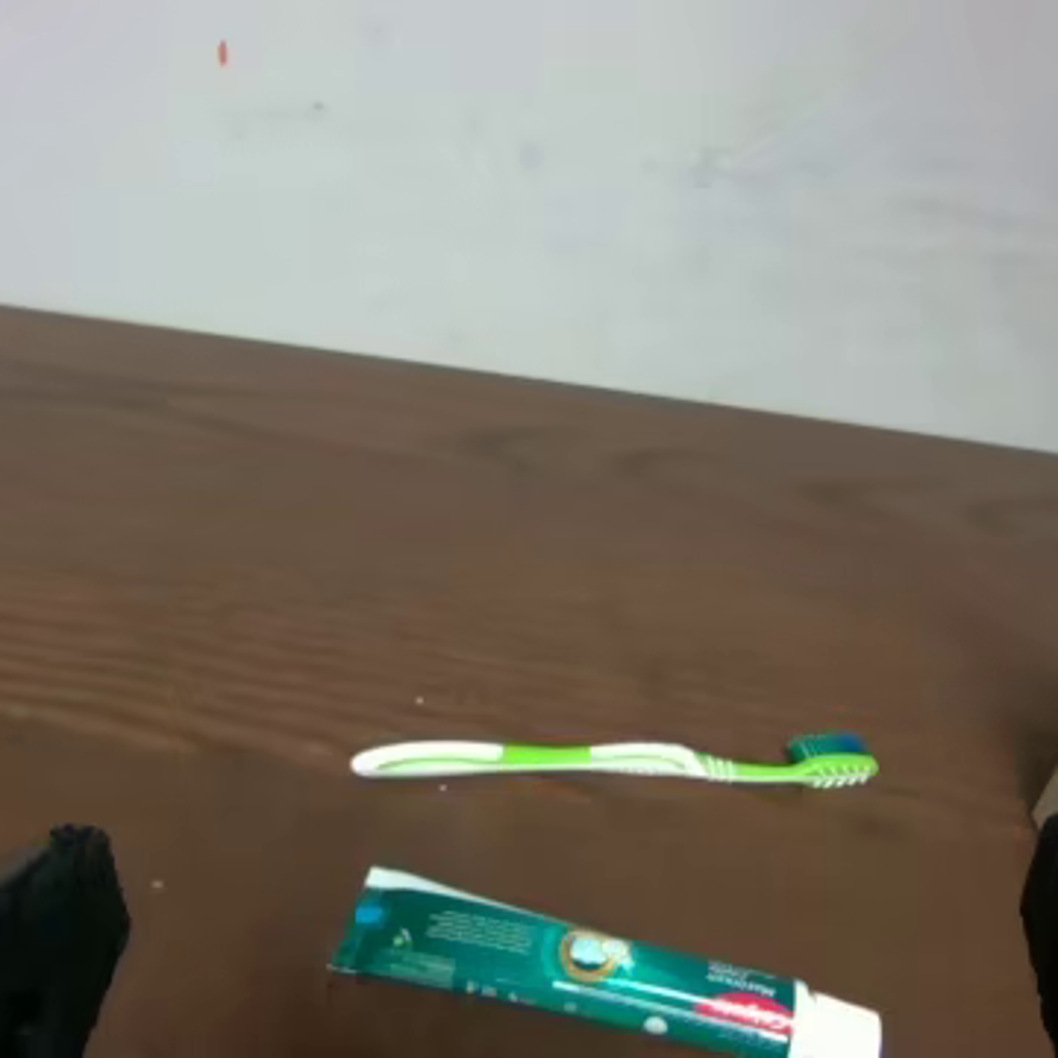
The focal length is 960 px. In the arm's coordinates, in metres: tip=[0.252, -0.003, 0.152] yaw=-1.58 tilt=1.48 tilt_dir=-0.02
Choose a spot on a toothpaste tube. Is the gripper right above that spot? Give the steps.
Toothpaste tube: pixel (592, 974)
Where the gripper would land: below the picture
Offset right in the picture ≈ 0.035 m
Offset up in the picture ≈ 0.089 m
Picture right, in the arm's axes = (cos(yaw), sin(yaw)) = (cos(-1.58), sin(-1.58)) = (-0.009, -1.000)
Picture up, in the arm's axes = (-sin(yaw), cos(yaw)) = (1.000, -0.009)
Move = offset right × picture right + offset up × picture up = 0.035 × (-0.009, -1.000) + 0.089 × (1.000, -0.009) = (0.089, -0.036) m
Goal = tip + move = (0.252, -0.003) + (0.089, -0.036) = (0.341, -0.039) m
Distance to move = √(0.089² + (-0.036)²) = 0.096 m
Lined up (within 0.02 m)? 0.096 ≥ 0.02, so no
